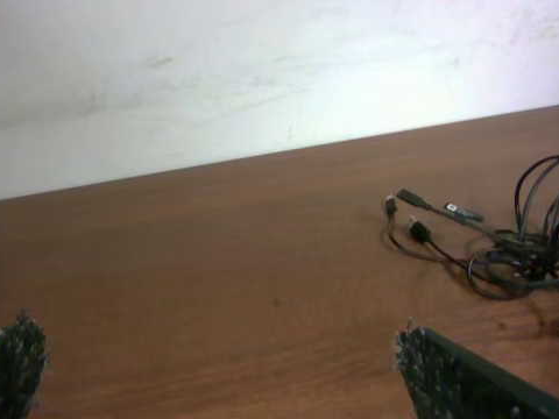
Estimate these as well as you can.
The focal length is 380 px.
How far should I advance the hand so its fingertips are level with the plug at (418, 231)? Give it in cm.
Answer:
27.5
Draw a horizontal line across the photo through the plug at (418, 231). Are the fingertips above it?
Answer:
no
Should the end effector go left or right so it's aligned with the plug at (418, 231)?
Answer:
right
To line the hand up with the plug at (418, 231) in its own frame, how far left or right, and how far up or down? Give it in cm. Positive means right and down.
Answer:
[19.6, 12.1]
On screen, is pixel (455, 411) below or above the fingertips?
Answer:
below
